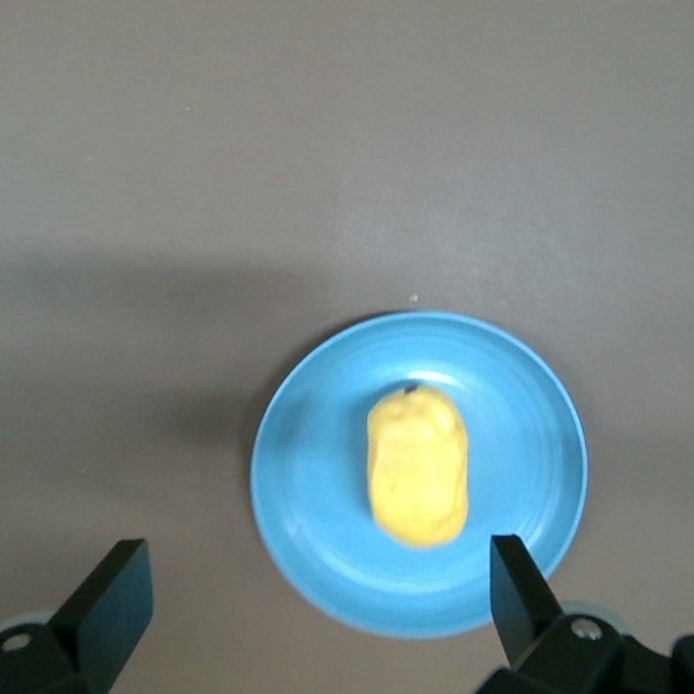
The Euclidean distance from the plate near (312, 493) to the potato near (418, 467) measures 7.6 centimeters.
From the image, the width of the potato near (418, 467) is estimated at 5.4 centimeters.
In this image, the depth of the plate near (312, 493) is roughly 34.5 centimeters.
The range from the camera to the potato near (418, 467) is 30.4 centimeters.
